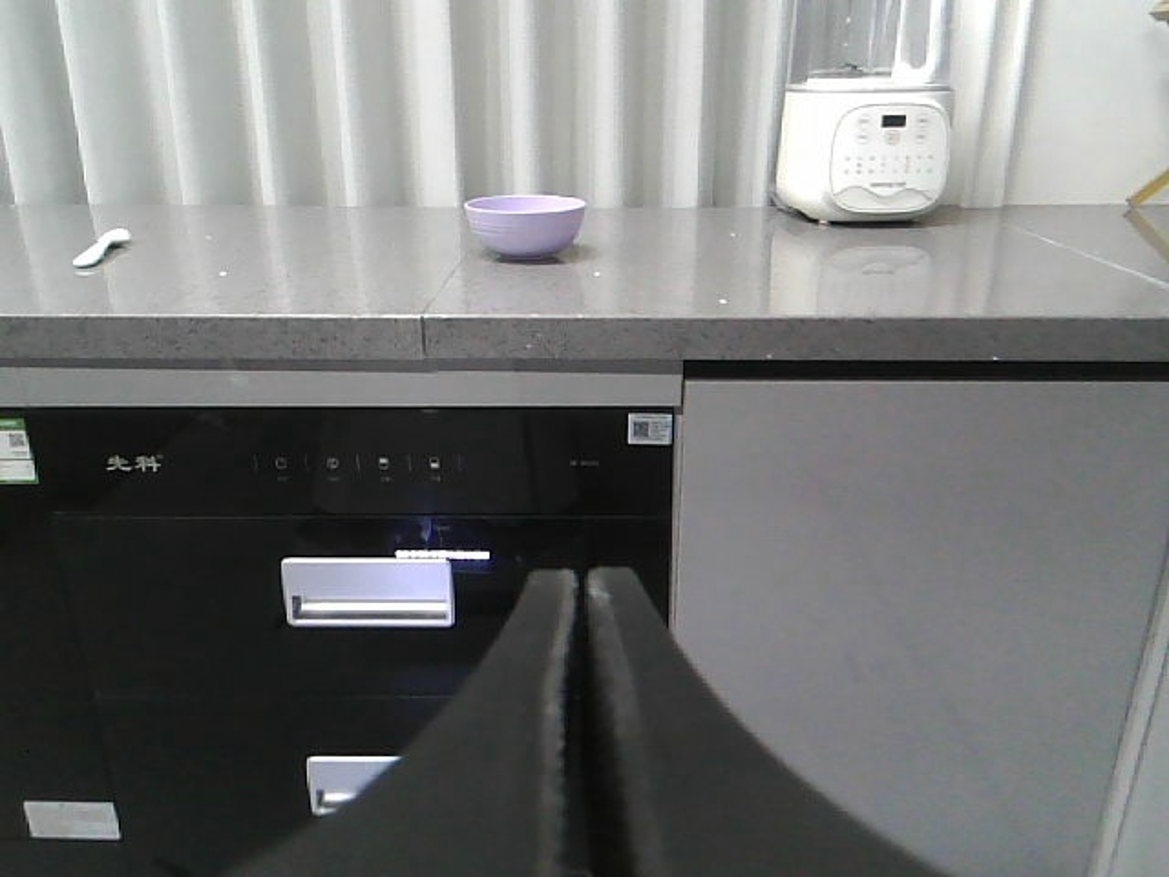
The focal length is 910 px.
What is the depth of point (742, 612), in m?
0.881
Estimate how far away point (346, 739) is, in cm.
94.9
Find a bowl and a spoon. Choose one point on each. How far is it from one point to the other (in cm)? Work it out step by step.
Bowl: pixel (521, 227), depth ~ 93.9 cm
Spoon: pixel (99, 251), depth ~ 98.6 cm
Offset in the image plane ~ 45.7 cm
Depth offset = 98.6 - 93.9 = 4.7 cm
Total distance = sqrt(offset in the image plane**2 + depth offset**2) = sqrt(45.7**2 + 4.7**2) = 45.9 cm
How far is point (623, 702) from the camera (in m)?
0.085
